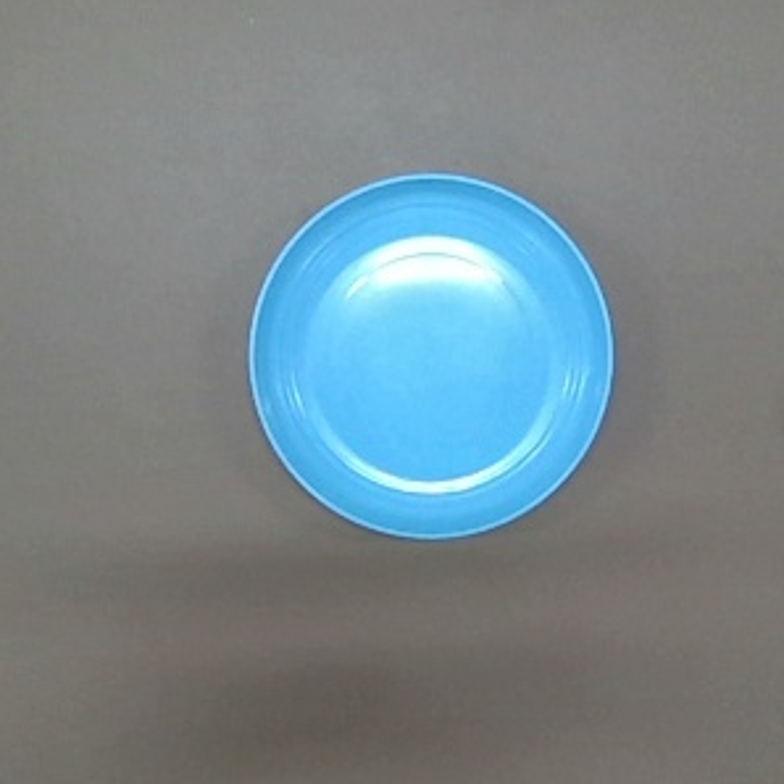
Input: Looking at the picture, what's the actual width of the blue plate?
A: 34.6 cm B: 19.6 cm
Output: B
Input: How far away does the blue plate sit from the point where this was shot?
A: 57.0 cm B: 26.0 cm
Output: A
